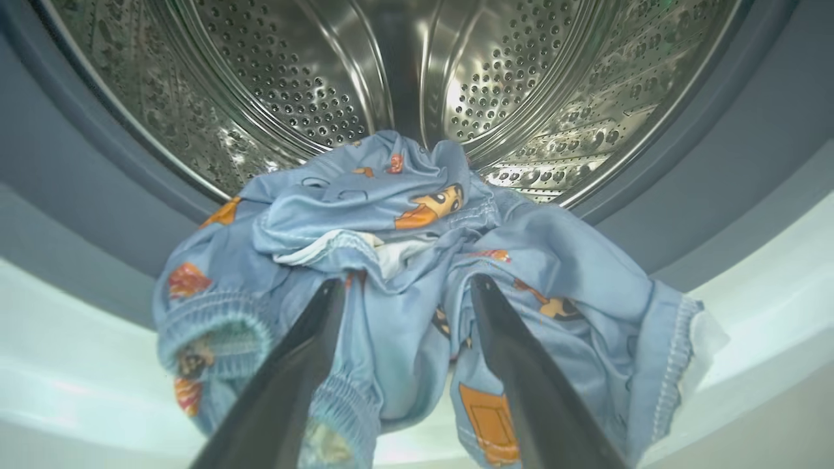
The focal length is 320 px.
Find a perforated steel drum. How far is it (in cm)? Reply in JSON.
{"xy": [244, 83], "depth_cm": 39.0}
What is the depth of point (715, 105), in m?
0.147
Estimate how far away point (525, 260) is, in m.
0.143
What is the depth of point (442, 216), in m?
0.164
